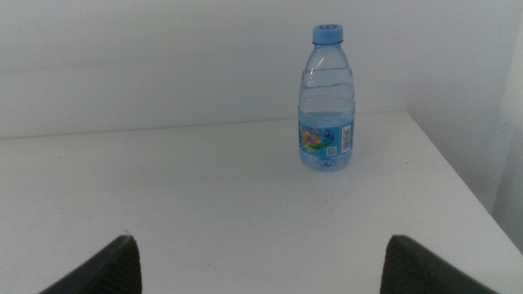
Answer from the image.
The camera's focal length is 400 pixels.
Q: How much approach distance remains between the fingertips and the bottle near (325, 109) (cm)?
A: 34.6 cm
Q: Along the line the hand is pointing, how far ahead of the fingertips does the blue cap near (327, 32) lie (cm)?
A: 34.8 cm
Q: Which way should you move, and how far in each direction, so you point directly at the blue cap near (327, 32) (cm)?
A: right by 8.5 cm, up by 5.4 cm
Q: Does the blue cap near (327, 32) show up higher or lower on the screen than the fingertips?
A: higher
